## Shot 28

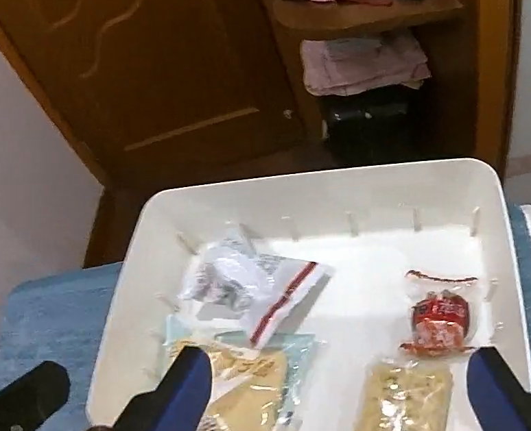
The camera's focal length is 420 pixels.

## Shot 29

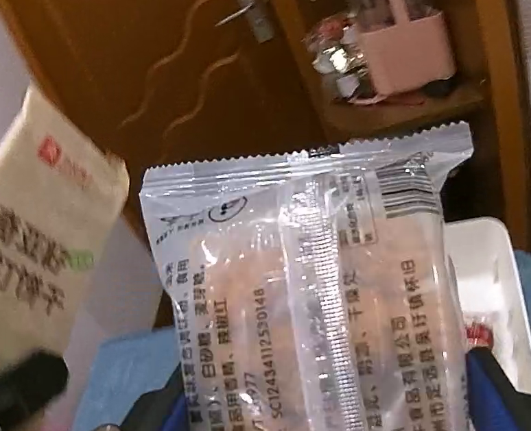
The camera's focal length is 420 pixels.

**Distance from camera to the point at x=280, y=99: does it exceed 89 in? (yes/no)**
no

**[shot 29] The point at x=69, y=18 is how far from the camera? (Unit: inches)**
46.2 in

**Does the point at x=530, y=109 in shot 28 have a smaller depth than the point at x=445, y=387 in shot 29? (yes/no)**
no

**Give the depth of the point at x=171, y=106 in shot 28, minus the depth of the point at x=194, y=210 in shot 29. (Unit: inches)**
49.7 in

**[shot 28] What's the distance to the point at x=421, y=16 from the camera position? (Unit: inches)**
22.3 in

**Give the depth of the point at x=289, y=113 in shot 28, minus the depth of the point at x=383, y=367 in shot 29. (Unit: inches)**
51.8 in

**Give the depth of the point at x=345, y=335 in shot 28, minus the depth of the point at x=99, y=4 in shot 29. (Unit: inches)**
-32.0 in

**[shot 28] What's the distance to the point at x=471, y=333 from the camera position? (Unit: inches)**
11.5 in

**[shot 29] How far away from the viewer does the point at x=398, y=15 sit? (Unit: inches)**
27.5 in

